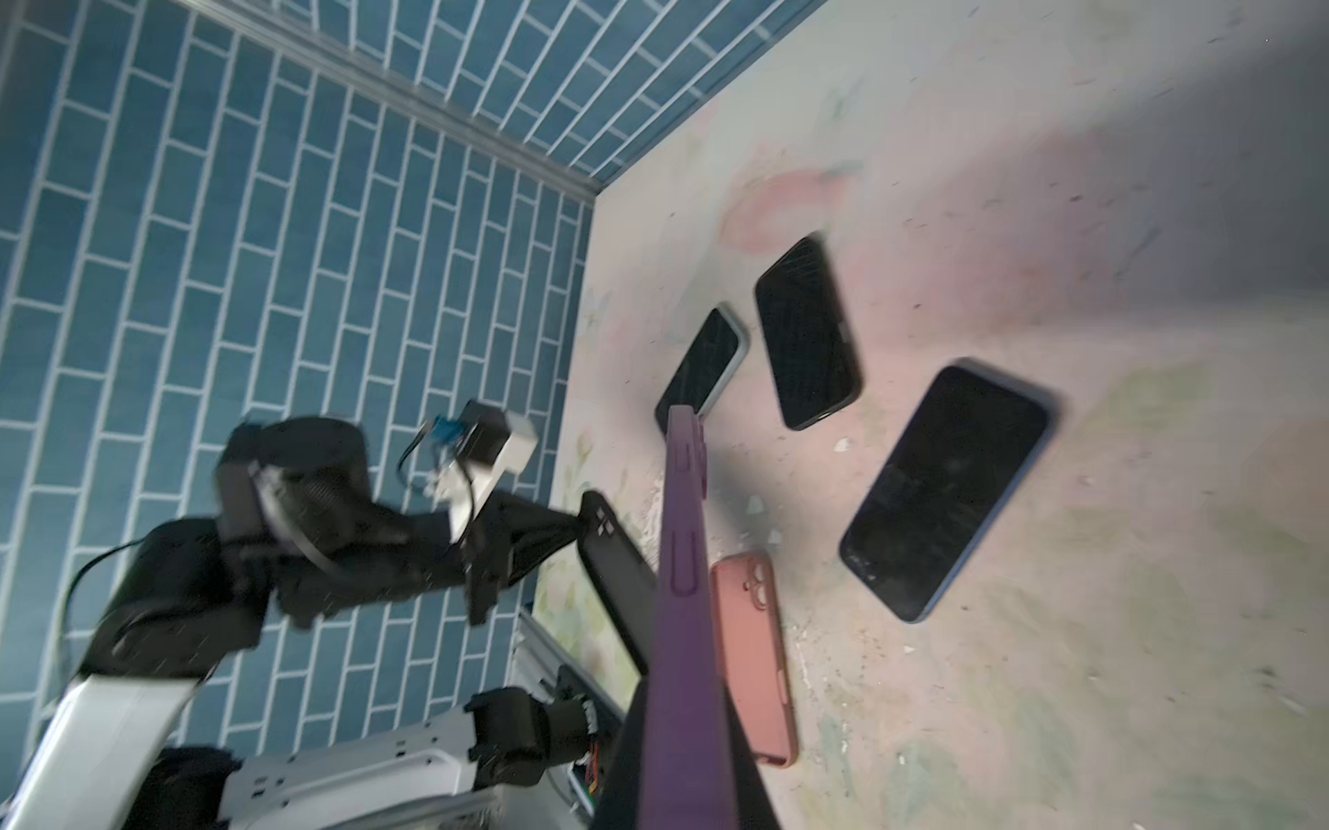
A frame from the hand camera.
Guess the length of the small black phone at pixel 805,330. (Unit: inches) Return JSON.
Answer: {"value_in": 5.8}
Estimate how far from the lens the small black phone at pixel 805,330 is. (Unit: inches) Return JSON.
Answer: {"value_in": 15.5}
